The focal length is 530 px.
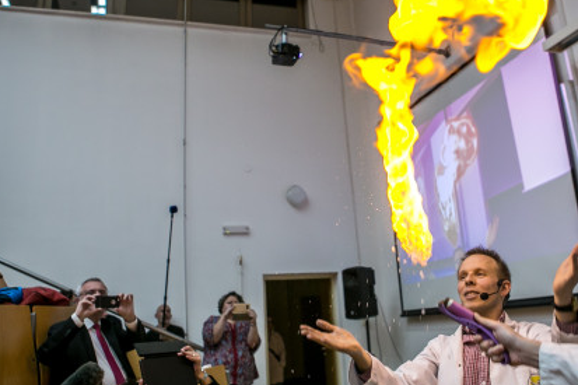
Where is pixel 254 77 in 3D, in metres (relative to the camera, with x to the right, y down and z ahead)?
(-0.51, -1.69, 7.73)

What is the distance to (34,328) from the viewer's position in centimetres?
322

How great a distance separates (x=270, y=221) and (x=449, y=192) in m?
2.69

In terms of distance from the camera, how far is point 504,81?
4.67 meters

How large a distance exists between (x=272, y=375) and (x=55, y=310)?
4085 mm

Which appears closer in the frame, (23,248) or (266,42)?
(23,248)

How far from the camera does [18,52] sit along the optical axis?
6.98 meters

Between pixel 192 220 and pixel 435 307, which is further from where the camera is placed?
pixel 192 220

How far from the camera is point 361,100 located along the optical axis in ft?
25.3

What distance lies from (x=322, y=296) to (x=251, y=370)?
2310 mm

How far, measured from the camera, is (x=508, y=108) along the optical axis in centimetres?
462

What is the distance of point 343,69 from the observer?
807cm

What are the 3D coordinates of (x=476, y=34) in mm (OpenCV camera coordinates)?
(1875, -1579, 5134)

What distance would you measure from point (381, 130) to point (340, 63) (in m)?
1.83

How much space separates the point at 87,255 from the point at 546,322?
16.7ft

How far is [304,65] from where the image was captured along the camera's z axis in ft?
26.1

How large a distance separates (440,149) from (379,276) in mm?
2373

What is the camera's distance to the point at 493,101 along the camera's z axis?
482 centimetres

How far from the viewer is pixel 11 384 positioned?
2880 millimetres

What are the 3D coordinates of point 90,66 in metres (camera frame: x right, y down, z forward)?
(-2.67, -1.70, 7.20)
